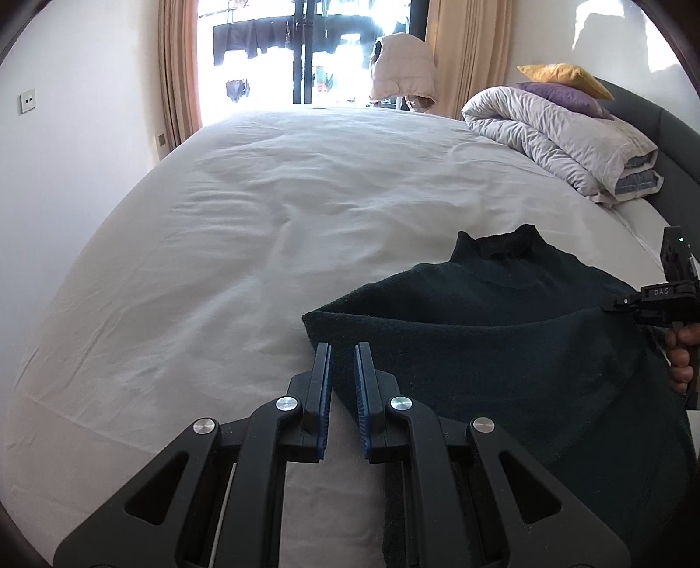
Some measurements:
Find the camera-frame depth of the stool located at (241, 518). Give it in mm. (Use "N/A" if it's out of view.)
N/A

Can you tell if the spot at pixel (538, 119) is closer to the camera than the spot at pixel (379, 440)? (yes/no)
no

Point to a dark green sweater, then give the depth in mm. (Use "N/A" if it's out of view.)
(502, 349), 198 millimeters

